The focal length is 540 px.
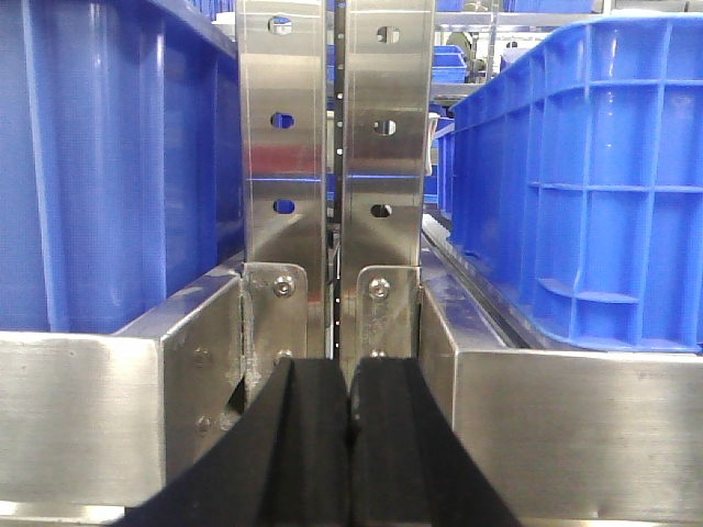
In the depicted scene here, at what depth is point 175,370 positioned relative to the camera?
22.4cm

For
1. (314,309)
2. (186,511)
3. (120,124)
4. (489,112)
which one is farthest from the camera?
(489,112)

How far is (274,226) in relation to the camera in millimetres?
309

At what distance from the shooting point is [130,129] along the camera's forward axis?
27.5cm

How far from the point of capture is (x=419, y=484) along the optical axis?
7.1 cm

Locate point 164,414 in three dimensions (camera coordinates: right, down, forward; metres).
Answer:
(-0.068, 0.068, 0.214)

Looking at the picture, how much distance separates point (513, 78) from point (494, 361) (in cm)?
20.5

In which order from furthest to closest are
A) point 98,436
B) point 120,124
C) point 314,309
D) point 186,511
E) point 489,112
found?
point 489,112, point 314,309, point 120,124, point 98,436, point 186,511

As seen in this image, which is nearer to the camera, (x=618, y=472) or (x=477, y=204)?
(x=618, y=472)

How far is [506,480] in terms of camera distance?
8.54 inches

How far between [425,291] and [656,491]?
134 millimetres

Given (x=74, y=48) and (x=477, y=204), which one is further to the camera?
(x=477, y=204)

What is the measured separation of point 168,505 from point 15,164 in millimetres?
221

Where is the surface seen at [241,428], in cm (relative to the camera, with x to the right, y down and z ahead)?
(-1.5, 3.0, 8.6)

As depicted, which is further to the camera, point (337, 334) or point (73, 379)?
point (337, 334)

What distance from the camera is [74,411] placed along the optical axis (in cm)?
21.5

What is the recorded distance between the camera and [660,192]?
0.25 m

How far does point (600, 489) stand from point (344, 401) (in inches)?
6.63

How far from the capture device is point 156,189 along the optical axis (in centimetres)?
29.7

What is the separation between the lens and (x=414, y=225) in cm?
28.4

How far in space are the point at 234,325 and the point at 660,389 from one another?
0.727 feet

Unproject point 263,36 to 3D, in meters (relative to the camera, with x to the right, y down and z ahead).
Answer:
(-0.039, -0.106, 0.283)

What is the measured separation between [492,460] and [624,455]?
0.05 meters
